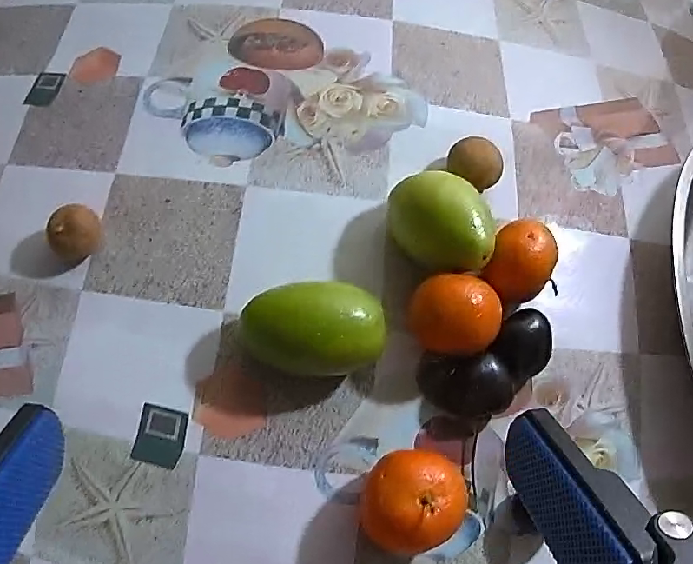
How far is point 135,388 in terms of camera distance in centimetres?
21.0

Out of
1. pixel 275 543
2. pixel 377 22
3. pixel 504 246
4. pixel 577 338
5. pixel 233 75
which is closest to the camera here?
pixel 275 543

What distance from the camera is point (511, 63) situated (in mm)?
291

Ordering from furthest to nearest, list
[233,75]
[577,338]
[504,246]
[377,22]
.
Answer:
[377,22]
[233,75]
[577,338]
[504,246]

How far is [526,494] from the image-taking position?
4.16 inches

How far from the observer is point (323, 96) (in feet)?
0.880

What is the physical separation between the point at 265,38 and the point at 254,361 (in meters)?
0.182

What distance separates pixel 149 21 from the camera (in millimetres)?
278

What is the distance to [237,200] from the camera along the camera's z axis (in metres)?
0.245

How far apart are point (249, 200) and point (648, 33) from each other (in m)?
0.318

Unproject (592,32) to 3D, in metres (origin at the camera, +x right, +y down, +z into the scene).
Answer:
(0.174, -0.166, 0.310)

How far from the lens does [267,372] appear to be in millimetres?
219

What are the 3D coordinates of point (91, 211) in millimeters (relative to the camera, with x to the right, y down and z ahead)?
(-113, -31, 218)

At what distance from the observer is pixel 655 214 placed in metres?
0.267

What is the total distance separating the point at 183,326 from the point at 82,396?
2.17 inches

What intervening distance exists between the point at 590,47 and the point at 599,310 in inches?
7.16

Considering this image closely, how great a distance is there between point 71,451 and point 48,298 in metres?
0.072

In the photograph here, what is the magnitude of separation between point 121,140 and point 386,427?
190mm

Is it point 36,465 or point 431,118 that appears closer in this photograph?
point 36,465

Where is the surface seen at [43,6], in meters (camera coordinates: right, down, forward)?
(-0.196, -0.182, 0.276)

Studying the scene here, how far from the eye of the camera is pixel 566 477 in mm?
91

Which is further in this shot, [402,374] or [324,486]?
[402,374]
